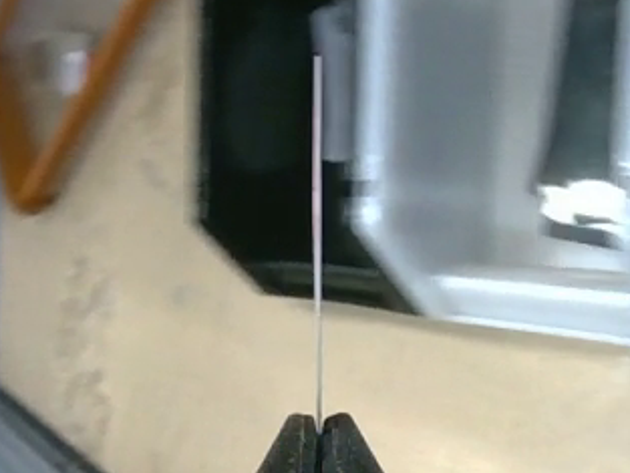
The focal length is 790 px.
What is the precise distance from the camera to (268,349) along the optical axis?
494 millimetres

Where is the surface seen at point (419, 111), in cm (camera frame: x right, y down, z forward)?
(4.3, -5.0, 33.3)

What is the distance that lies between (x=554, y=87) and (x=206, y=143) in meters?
0.171

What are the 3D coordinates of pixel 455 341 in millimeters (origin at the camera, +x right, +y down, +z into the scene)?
(69, 52, 386)

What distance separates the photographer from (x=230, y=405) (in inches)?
20.65

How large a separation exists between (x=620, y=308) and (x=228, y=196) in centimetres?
21.4

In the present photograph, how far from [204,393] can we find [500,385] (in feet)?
0.815

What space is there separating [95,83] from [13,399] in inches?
14.63

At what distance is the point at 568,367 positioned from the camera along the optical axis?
34.0 centimetres

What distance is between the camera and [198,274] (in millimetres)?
552

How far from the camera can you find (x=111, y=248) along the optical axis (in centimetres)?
64.1

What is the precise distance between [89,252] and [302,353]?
0.909 ft

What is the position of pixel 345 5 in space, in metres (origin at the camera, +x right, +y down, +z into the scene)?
(0.016, -0.121, 0.437)

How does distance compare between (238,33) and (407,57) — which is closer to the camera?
(407,57)

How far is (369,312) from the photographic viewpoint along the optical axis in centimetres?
43.0

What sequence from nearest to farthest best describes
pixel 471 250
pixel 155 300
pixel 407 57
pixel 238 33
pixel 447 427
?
1. pixel 407 57
2. pixel 471 250
3. pixel 447 427
4. pixel 238 33
5. pixel 155 300

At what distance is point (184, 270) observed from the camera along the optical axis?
22.24 inches

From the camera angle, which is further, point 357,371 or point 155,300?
point 155,300

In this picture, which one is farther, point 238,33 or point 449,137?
point 238,33

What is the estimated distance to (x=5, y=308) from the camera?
2.666ft

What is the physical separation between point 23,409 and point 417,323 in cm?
53.8

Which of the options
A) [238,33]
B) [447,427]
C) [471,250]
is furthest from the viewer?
[238,33]

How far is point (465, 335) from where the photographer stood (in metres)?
0.382
